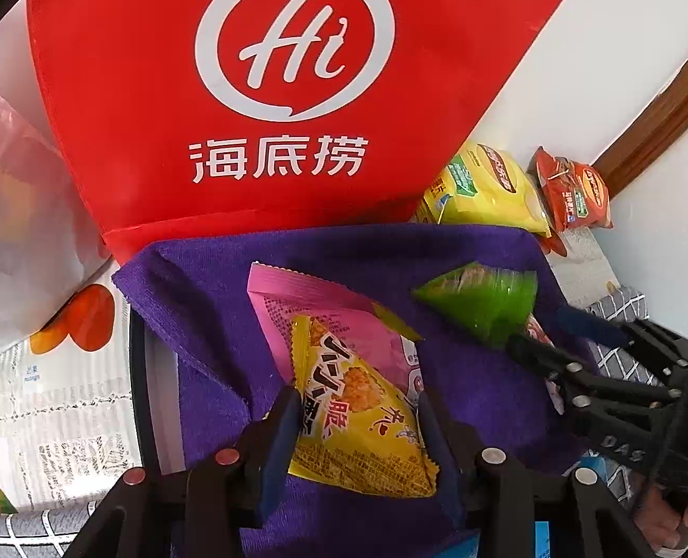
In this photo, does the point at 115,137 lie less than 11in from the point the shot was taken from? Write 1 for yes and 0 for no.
1

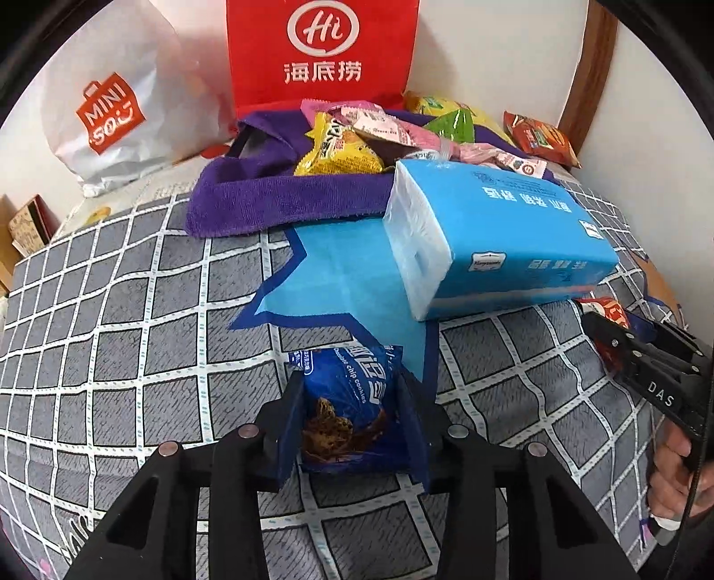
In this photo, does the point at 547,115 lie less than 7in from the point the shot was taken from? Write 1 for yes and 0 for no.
0

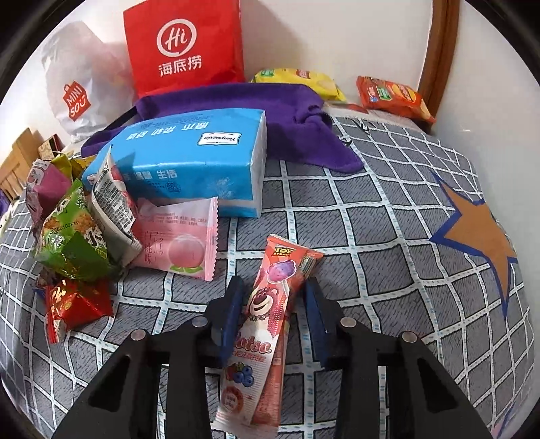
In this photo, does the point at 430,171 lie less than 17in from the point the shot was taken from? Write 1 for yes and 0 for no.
1

